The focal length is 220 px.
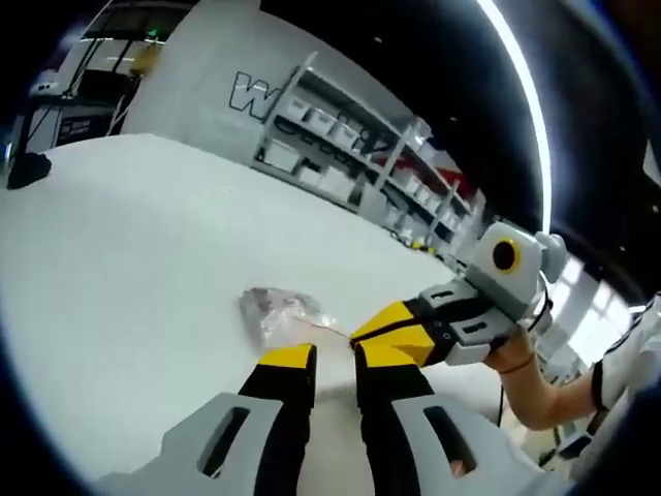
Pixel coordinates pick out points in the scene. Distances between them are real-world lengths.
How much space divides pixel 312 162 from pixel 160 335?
3074 mm

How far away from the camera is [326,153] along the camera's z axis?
2922 mm

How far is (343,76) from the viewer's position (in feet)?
7.811

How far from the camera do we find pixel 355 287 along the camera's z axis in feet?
1.124

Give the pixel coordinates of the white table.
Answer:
(123, 257)

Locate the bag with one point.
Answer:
(281, 310)

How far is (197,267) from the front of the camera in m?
0.182

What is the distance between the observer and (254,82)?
6.491ft

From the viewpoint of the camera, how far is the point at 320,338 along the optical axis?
0.190 metres

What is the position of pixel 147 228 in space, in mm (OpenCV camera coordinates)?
(-207, -21, 175)

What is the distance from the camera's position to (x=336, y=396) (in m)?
0.134

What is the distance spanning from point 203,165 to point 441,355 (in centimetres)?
74.7

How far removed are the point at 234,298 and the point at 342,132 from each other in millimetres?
2571

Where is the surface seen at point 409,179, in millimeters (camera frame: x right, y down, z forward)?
(1082, -999, 2942)

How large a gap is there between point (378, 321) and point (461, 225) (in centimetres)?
514.7

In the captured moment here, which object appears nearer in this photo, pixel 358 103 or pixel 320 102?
pixel 358 103

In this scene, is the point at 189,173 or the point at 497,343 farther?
the point at 189,173

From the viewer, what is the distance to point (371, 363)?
8.7 centimetres
